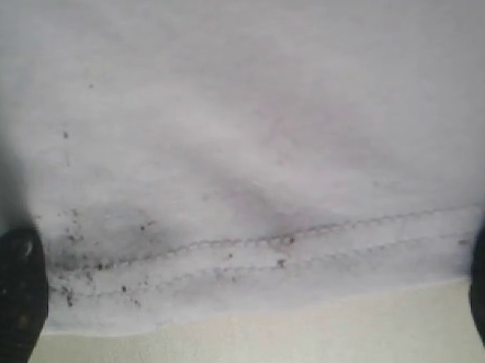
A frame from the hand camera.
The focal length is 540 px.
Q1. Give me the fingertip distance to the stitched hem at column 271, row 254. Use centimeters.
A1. 0.3 centimeters

